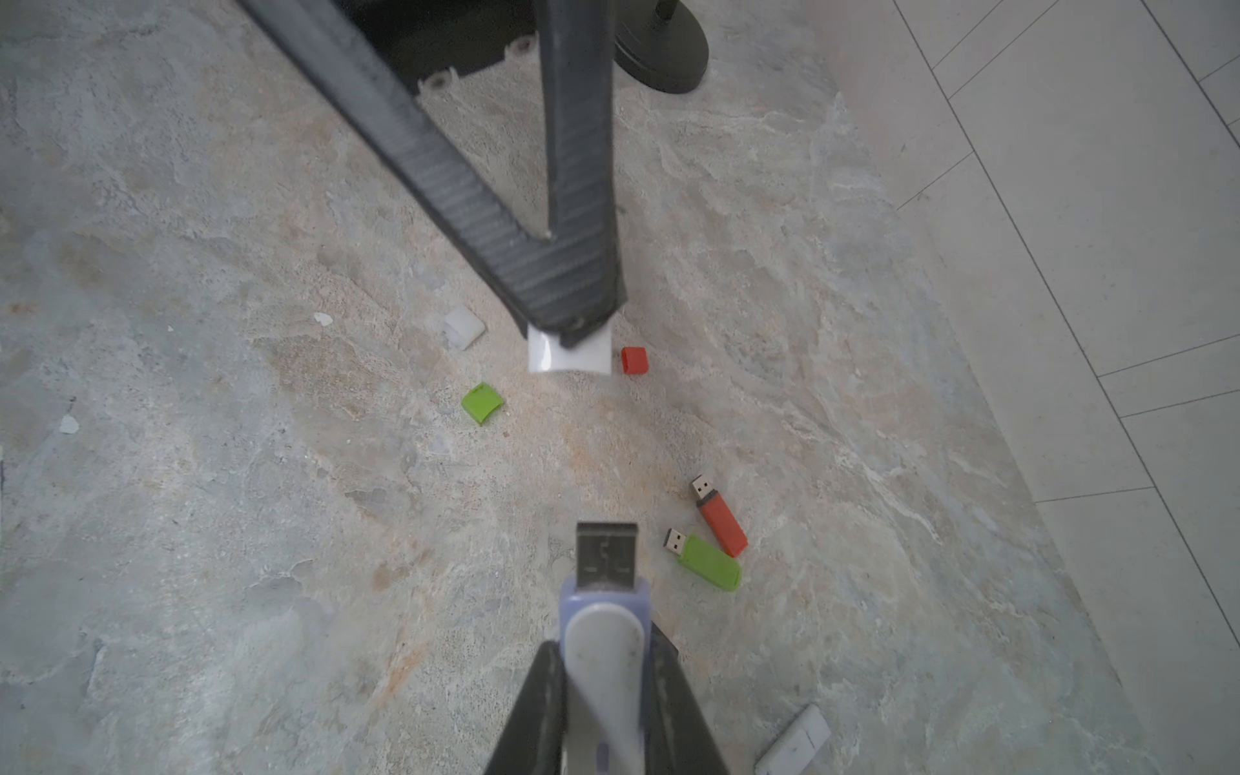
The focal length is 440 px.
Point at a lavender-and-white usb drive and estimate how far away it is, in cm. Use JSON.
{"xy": [606, 603], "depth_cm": 8.2}
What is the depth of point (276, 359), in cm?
23.5
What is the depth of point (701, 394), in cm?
32.9
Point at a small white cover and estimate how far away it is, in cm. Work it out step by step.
Pixel: (569, 360)
Edges: (527, 348), (611, 348)
Span in pixels = 611 − 527 = 84 px
True span ≈ 1.6 cm
Distance = focal length × true span ÷ span in pixels = 440 × 1.6 ÷ 84 = 8.4 cm
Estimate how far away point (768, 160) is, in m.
0.443
